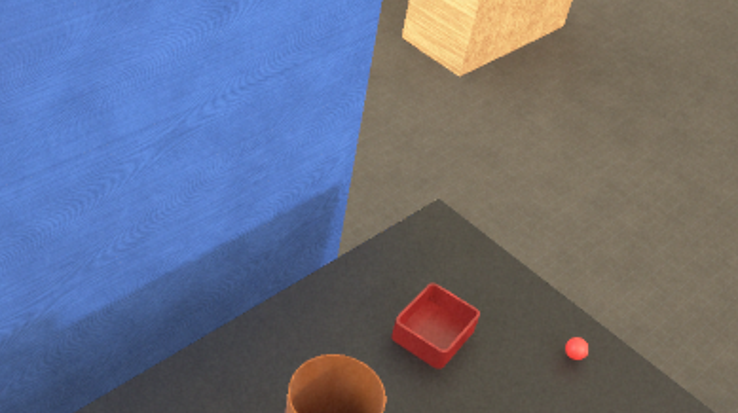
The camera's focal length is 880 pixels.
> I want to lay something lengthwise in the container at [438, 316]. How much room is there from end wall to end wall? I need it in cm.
7.8 centimeters
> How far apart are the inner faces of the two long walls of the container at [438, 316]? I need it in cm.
6.6 centimeters
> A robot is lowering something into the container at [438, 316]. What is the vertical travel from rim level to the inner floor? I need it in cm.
2.8 centimeters
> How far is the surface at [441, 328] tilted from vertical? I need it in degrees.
90 degrees
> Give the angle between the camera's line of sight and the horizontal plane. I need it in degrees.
43 degrees
